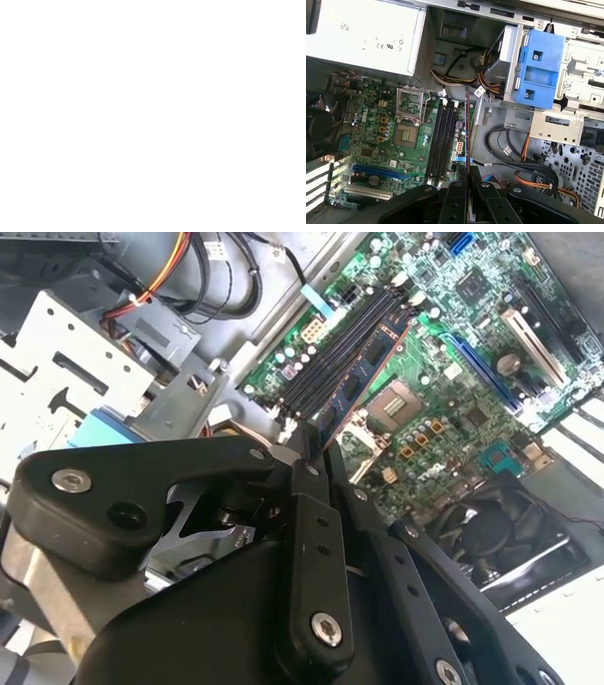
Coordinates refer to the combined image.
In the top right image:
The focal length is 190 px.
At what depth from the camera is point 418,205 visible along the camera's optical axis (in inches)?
3.68

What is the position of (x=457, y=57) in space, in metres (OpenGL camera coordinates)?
(0.005, 0.105, -0.361)

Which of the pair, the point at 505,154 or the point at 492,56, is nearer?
the point at 492,56

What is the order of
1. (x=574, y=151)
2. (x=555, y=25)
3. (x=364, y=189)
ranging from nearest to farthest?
(x=555, y=25) → (x=574, y=151) → (x=364, y=189)

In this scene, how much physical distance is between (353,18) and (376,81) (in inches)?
6.26

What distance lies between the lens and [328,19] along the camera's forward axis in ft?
0.68

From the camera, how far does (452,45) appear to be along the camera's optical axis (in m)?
0.36

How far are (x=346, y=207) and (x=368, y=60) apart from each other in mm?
304

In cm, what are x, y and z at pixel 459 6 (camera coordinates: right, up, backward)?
(0.5, 11.5, -20.1)

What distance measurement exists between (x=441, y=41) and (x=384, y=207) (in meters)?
0.33

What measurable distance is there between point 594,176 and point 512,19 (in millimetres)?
216

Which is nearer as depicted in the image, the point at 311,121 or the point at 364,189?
the point at 311,121

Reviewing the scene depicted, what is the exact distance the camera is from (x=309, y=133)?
0.769 feet

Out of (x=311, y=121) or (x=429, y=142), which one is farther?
(x=429, y=142)

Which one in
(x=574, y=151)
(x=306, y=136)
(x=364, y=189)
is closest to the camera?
(x=306, y=136)

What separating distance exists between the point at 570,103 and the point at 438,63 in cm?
24.0

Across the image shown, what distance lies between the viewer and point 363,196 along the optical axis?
0.35 meters

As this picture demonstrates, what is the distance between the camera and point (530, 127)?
21.1cm

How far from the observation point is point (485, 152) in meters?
0.37

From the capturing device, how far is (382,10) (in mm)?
208

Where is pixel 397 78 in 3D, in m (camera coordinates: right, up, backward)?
(-0.083, 0.048, -0.270)

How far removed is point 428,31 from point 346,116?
0.23 meters

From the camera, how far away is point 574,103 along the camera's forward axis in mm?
207
